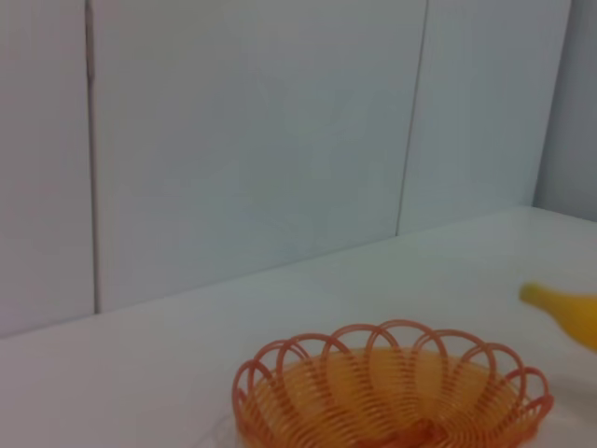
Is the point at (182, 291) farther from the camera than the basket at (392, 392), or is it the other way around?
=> The point at (182, 291) is deeper.
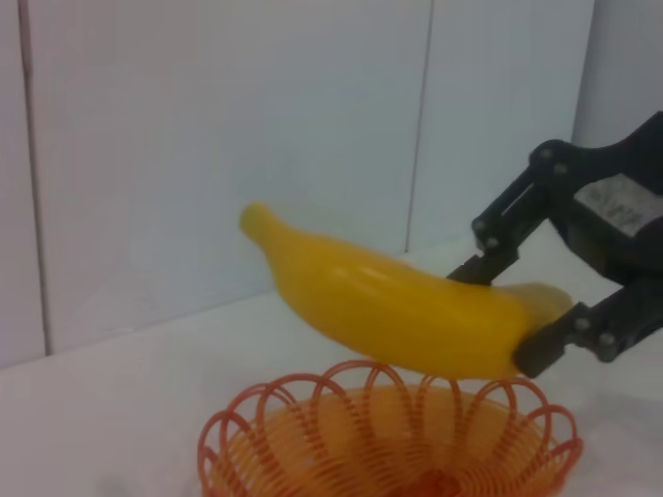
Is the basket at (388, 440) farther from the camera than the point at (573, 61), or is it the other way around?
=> The point at (573, 61) is deeper.
